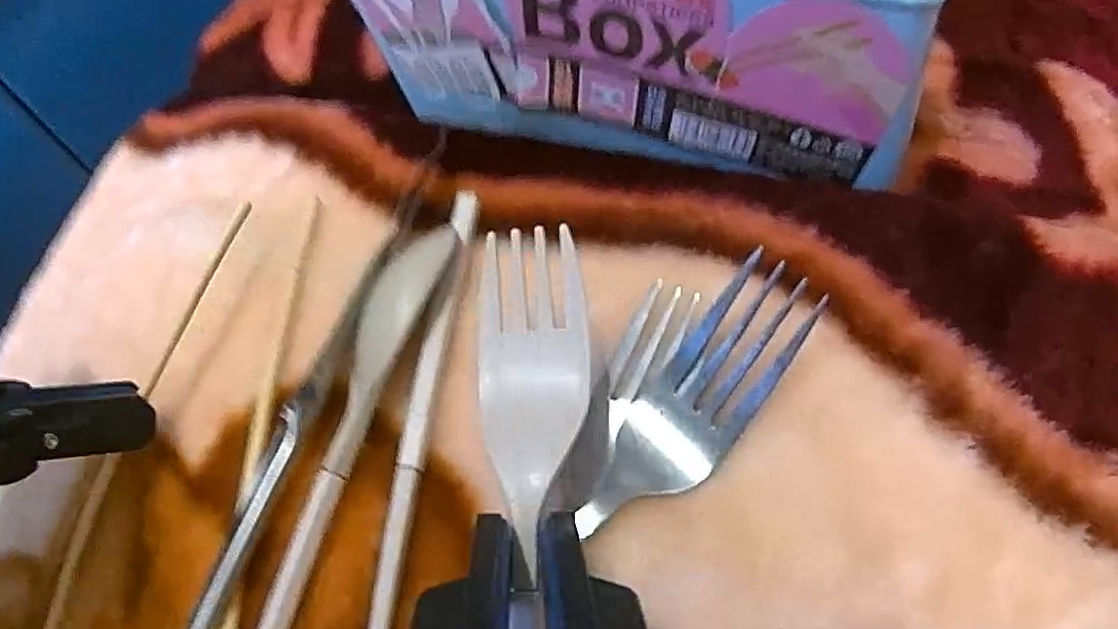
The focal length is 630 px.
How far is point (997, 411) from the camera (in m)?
0.13
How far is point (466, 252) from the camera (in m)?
0.19
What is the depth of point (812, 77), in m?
0.14
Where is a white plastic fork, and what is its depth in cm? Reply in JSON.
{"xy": [530, 352], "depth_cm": 14.9}
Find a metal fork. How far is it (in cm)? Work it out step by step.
Location: (672, 436)
Opposite edges: (626, 363), (737, 439)
Span in pixels = sqrt((737 - 626)**2 + (439 - 363)**2) = 135 px
Real span ~ 3.4 cm
Distance from the camera = focal length * real span / span in pixels = 630 * 3.4 / 135 = 15.9 cm
